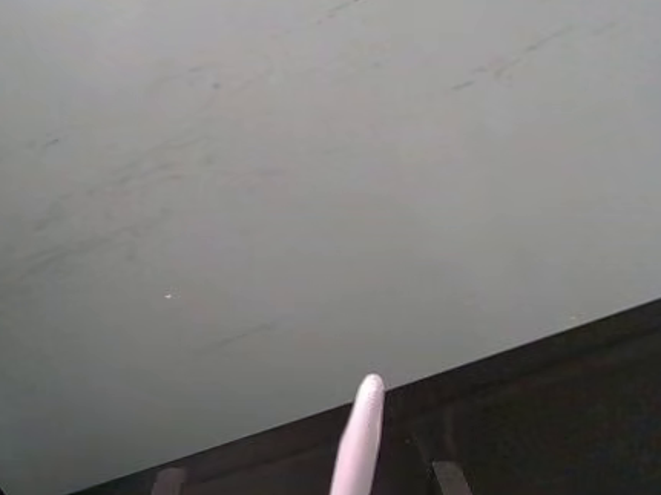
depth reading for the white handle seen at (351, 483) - 17.2 cm
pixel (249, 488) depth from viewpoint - 42.9 cm
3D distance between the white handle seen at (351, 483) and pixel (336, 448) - 27.1 cm
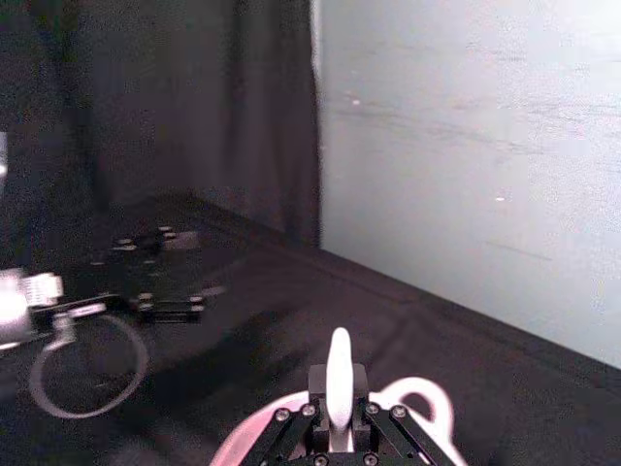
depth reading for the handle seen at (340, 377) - 14.2 cm
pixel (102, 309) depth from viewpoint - 32.4 cm
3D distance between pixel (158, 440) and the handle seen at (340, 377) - 27.4 cm
